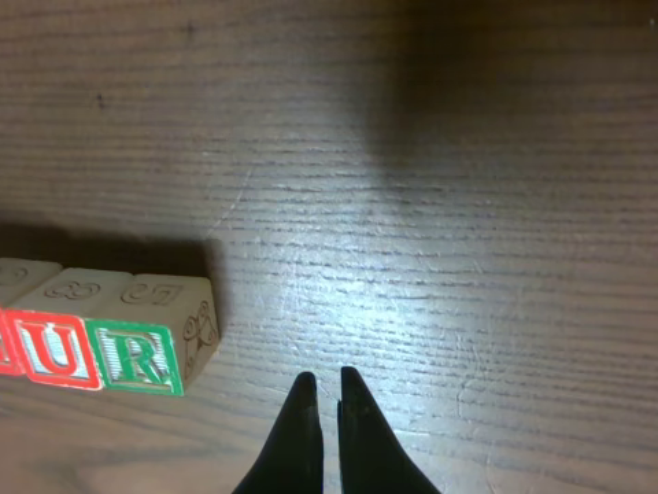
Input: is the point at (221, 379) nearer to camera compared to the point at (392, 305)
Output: no
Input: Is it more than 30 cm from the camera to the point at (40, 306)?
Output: no
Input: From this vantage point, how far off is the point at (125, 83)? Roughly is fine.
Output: 13 cm
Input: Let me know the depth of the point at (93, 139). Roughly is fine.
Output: 14 cm
